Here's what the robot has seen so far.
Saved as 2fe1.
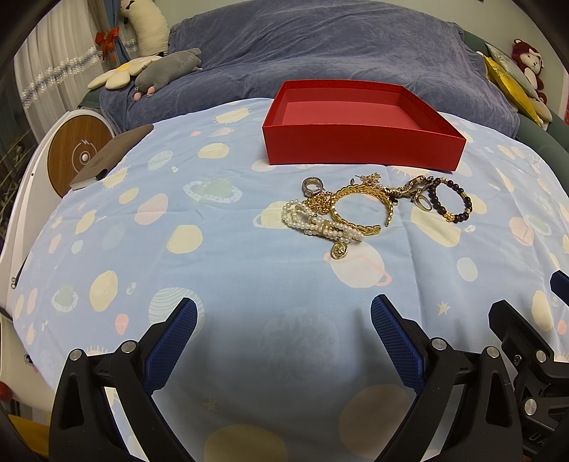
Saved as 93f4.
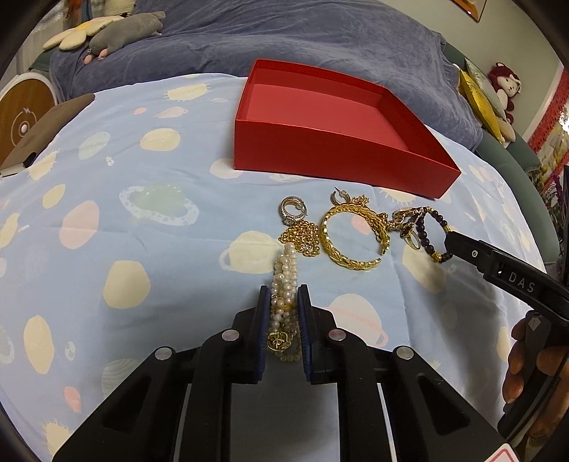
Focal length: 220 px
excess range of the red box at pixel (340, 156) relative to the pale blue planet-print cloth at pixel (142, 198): 2.7 cm
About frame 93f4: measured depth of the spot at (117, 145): 17.3 cm
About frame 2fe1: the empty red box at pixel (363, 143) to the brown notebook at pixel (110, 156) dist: 47.2 cm
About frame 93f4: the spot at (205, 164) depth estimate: 17.8 cm
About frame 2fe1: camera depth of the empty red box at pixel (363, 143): 20.7 cm
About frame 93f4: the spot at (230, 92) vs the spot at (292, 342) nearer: the spot at (292, 342)
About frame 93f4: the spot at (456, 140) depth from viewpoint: 78.3 cm
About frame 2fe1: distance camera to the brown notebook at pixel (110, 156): 33.0 cm
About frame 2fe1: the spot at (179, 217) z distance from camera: 20.4 cm
